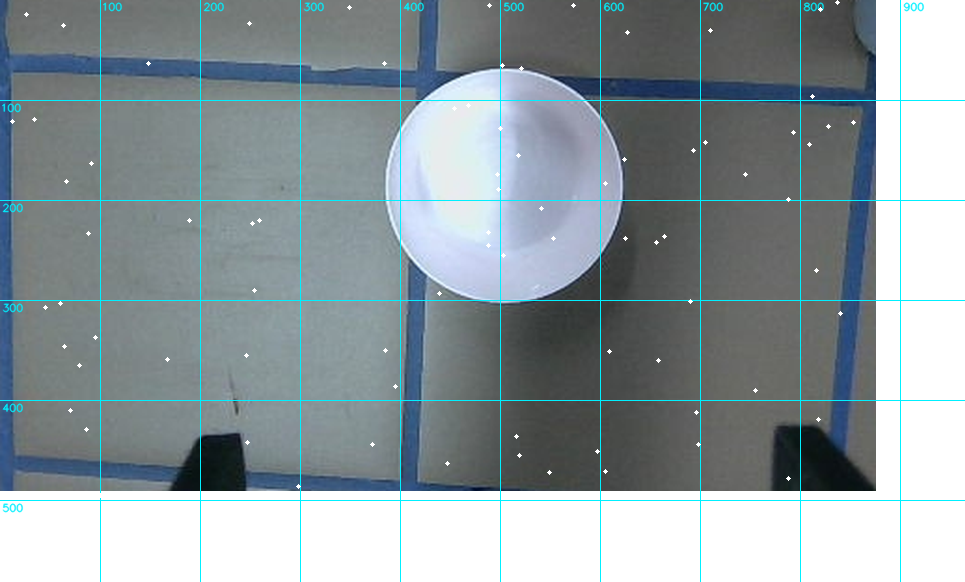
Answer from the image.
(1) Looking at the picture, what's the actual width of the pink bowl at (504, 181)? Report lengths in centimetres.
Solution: about 12.1 centimetres
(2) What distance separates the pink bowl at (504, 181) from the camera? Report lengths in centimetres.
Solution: about 47.1 centimetres
